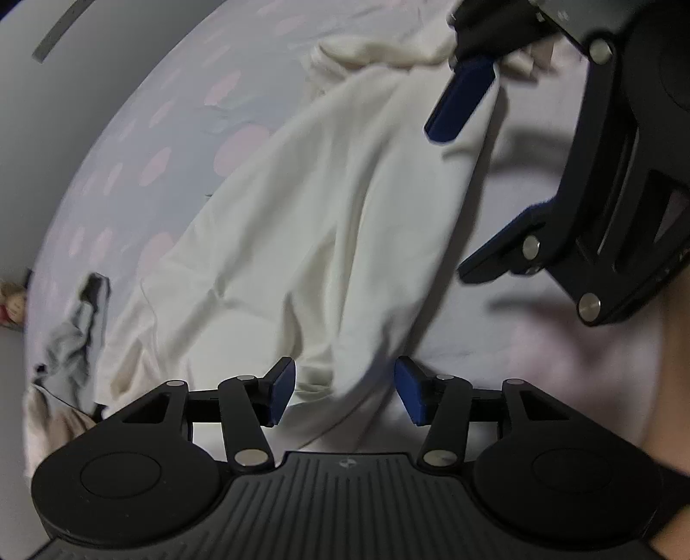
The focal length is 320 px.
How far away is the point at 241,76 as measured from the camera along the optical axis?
33.7 cm

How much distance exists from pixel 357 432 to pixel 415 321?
61 millimetres

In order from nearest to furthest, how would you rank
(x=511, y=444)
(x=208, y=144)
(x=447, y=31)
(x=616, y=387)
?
(x=511, y=444), (x=616, y=387), (x=447, y=31), (x=208, y=144)

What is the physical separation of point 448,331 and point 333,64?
236 mm

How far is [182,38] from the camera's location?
80.4 centimetres

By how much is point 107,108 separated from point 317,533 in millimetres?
1396

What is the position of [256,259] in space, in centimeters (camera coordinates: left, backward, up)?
(5.8, -19.8, 2.0)

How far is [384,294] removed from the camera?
149 mm

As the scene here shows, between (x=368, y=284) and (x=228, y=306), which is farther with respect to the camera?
(x=228, y=306)

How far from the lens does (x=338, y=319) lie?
0.523 feet

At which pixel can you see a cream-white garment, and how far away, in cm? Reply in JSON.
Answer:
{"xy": [301, 241], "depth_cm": 19.0}

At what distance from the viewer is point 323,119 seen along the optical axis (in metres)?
0.202

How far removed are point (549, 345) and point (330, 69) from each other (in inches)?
10.36

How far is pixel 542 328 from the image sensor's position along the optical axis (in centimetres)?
12.9

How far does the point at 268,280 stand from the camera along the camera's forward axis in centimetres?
18.8

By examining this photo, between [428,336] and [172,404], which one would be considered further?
[428,336]

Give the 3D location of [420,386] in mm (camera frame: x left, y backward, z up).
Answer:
(-24, -104, -32)

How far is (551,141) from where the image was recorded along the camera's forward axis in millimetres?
148
